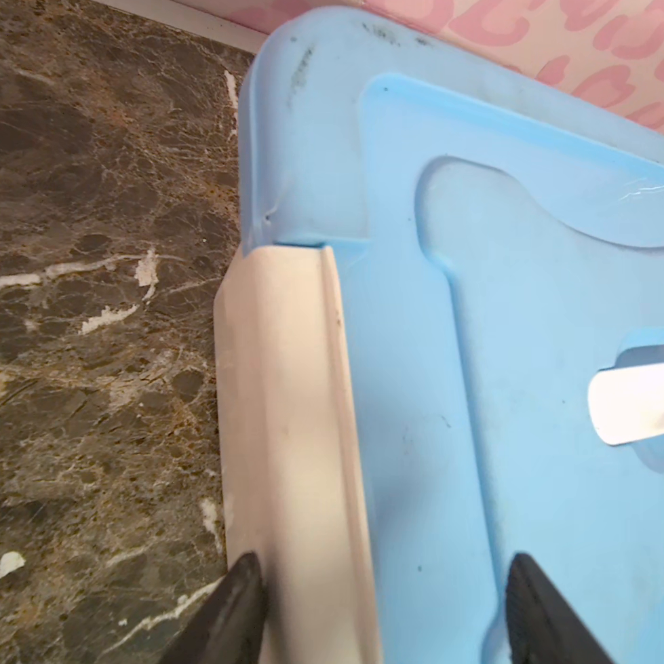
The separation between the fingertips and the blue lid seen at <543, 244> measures 11.3 centimeters.
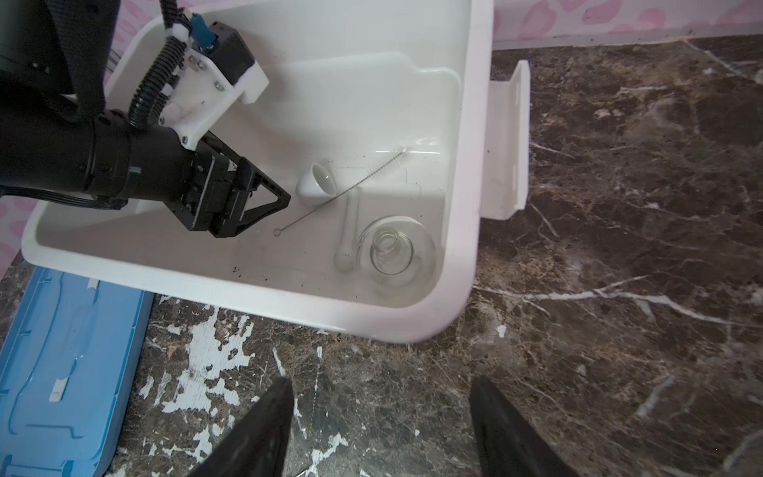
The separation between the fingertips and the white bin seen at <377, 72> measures 25.6 centimeters.
